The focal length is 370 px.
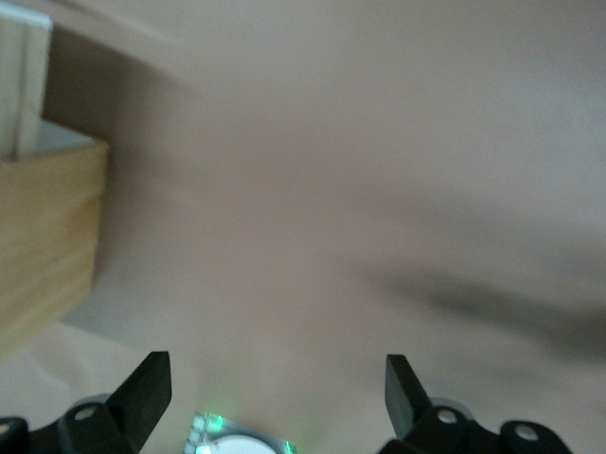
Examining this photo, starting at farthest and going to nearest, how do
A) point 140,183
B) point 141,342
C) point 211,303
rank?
1. point 141,342
2. point 211,303
3. point 140,183

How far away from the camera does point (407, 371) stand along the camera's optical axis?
132mm

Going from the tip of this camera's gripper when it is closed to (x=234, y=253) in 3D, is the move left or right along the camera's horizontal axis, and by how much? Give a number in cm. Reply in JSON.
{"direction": "left", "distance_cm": 9.2}

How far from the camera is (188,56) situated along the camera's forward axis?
44.2 centimetres

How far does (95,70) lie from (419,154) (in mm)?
423

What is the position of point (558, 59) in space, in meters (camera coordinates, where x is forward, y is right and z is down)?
(0.399, 0.278, -0.186)

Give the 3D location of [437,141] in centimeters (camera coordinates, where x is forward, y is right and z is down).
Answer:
(44.4, 16.1, -10.6)

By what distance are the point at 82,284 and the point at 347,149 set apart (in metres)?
0.444

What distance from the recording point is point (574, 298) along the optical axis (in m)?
0.494

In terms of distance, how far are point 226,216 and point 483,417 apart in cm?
51.4

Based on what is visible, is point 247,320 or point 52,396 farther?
point 52,396

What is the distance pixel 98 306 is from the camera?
23.51 inches

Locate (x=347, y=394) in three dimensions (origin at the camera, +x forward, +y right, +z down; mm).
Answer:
(600, 68, 274)

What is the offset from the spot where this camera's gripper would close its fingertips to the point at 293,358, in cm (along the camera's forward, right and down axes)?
(42.3, -0.9, 15.0)

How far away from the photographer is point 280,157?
1.554ft

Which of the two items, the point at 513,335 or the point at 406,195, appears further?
the point at 513,335

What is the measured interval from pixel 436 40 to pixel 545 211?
0.823 ft

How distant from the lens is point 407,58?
41.5cm

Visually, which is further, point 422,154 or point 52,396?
point 52,396

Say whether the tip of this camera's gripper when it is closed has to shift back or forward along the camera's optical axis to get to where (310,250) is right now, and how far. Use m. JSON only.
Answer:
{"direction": "forward", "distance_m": 0.351}

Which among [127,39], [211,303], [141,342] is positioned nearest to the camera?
[127,39]

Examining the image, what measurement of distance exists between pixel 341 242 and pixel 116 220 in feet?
1.080

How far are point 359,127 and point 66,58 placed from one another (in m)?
0.380

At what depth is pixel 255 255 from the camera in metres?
0.529

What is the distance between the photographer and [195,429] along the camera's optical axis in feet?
2.186

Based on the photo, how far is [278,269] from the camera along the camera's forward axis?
0.532m

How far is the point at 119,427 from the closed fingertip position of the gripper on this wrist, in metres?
0.069
